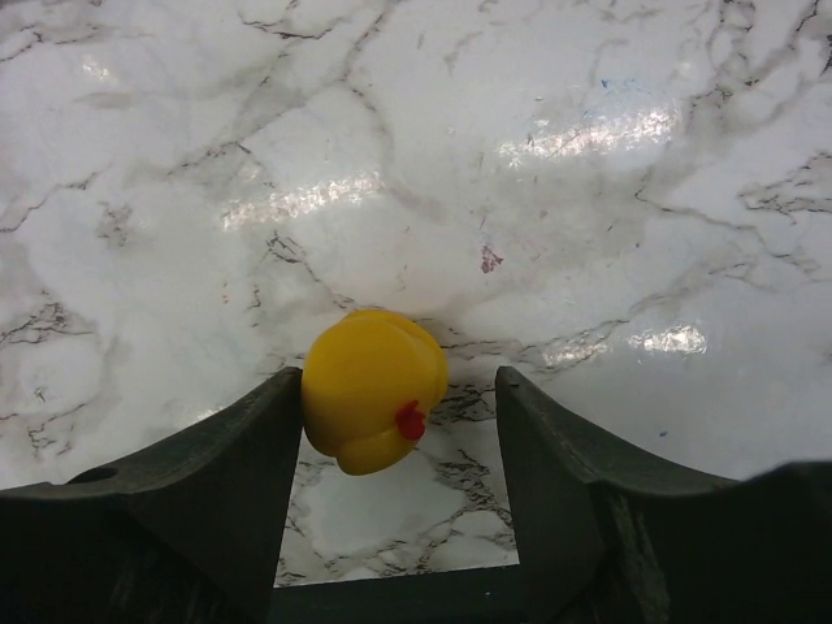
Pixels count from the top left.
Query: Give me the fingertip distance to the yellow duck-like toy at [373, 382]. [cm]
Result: 1.8
